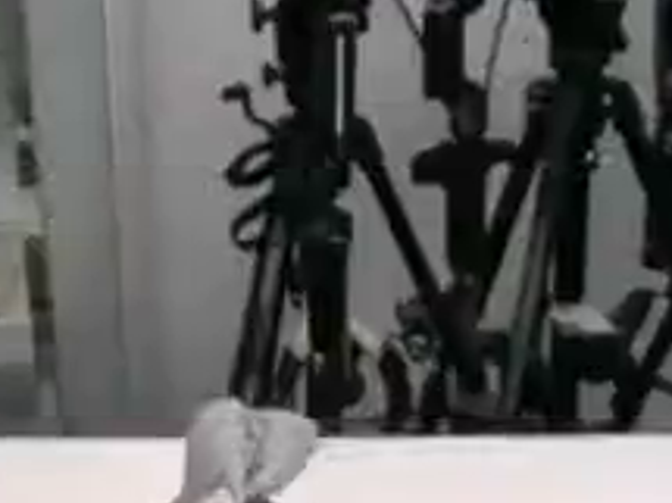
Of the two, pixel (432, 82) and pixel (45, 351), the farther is pixel (432, 82).
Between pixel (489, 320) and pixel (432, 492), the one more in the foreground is pixel (432, 492).
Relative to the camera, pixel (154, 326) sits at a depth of 1.441 m.
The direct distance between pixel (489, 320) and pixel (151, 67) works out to 0.587 m.
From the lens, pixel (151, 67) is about 1.380 m away.
